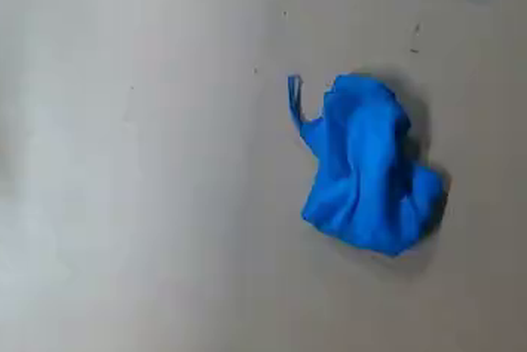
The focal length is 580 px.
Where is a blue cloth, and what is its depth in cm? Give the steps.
Position in the image: (374, 199)
Endpoints: (359, 74), (378, 252)
Size in the image = √((378 − 359)² + (252 − 74)²) = 179 px
True size ≈ 15.5 cm
Depth = focal length × true size ÷ size in the image = 580 × 15.5 ÷ 179 = 50.2 cm
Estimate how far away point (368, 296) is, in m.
0.558
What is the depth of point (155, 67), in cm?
52.2
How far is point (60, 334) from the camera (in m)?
0.575
